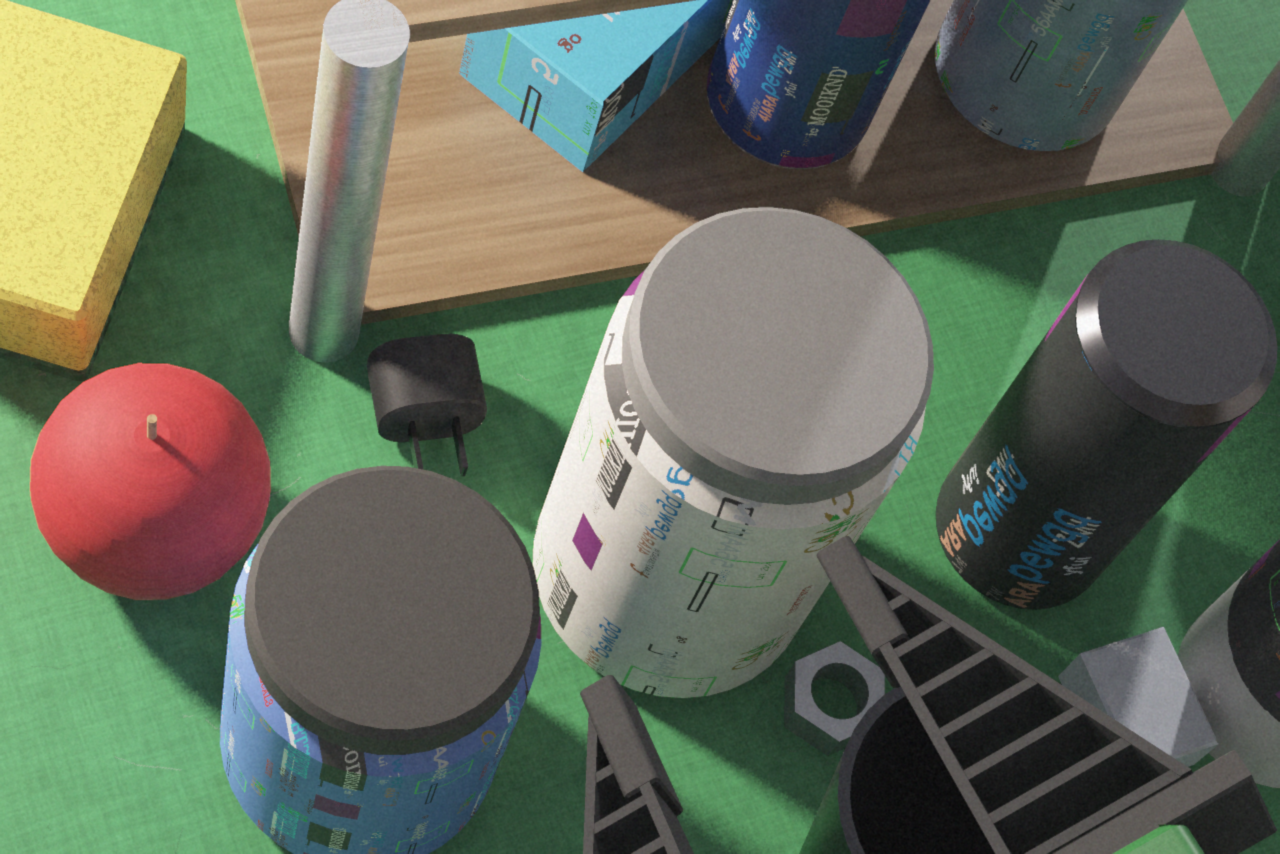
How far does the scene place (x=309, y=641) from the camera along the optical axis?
0.582 m

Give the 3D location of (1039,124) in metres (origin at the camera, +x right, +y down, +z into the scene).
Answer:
(0.124, -0.094, 0.780)

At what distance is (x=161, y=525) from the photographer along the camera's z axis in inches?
25.51

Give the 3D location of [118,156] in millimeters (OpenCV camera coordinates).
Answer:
(-146, -76, 704)

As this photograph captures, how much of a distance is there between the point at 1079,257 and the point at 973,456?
0.115m

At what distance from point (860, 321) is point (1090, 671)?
165 millimetres

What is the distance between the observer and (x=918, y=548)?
2.433ft

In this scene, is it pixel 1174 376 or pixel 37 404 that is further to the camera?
pixel 37 404

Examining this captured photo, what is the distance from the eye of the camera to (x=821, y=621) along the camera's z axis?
72.6 cm

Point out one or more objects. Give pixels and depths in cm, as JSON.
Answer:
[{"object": "can", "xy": [1105, 422], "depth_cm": 63.4}]

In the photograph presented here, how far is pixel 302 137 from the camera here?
75.5 cm

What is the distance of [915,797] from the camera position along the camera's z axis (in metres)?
0.675

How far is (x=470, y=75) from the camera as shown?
0.770 metres

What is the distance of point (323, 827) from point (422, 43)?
262mm

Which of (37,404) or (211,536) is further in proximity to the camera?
(37,404)

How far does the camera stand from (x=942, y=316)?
77.7cm

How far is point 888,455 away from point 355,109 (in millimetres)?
154

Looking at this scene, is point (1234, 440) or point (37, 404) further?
point (1234, 440)
